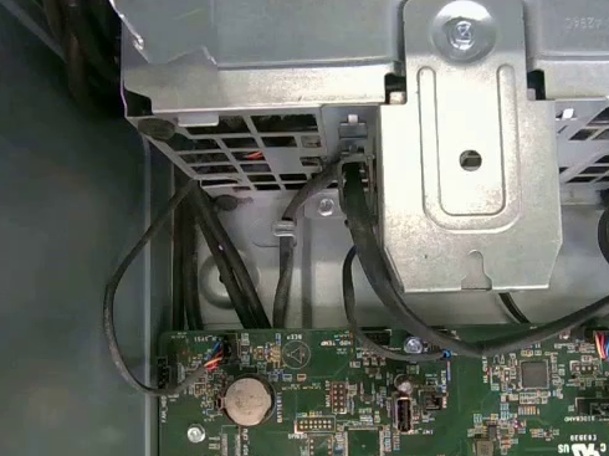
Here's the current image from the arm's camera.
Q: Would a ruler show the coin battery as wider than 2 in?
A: no
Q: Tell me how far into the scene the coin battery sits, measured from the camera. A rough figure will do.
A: 8 in
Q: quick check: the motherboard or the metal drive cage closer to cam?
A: the metal drive cage
